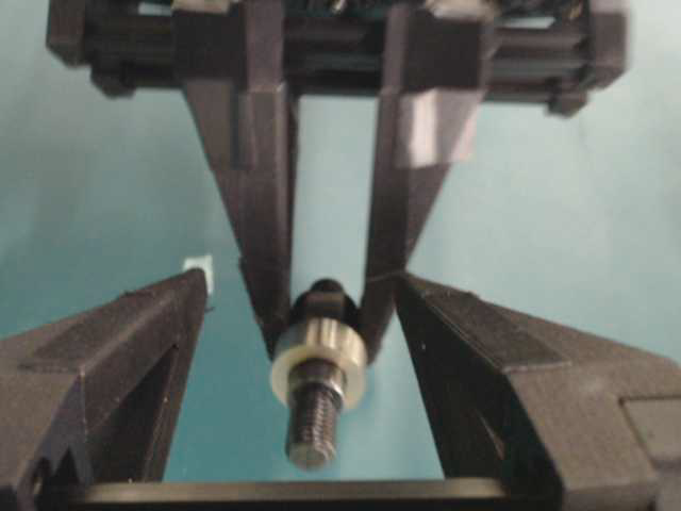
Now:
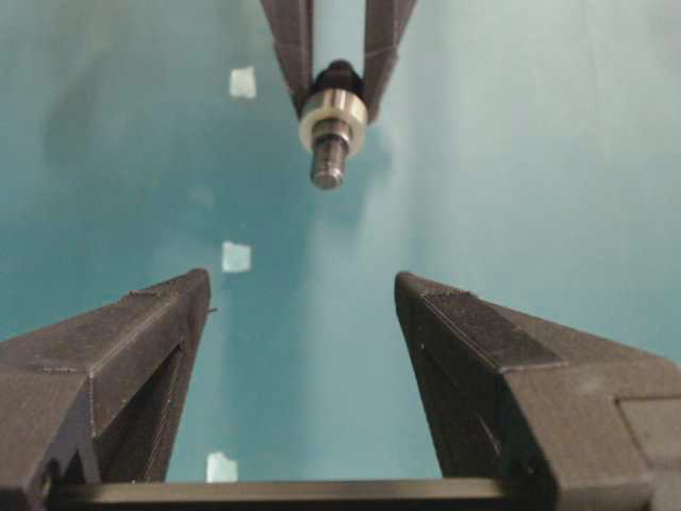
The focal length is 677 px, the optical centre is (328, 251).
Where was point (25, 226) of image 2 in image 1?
out of view
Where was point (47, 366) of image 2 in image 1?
on the gripper
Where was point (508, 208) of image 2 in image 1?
hidden
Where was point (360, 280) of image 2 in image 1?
out of view
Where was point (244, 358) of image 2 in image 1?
out of view
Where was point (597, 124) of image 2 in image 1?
[627, 326]
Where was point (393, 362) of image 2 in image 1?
out of view
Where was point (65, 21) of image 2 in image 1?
out of view
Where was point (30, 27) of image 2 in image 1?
out of view
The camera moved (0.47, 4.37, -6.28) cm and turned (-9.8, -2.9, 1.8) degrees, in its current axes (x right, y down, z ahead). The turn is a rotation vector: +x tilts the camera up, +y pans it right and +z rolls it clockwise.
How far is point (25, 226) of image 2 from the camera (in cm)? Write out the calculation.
In image 1: out of view, so can't triangulate
Estimated depth: about 28.1 cm
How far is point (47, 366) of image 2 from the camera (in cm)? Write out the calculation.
In image 1: it moves with the camera, so can't triangulate
Estimated depth: about 8.5 cm
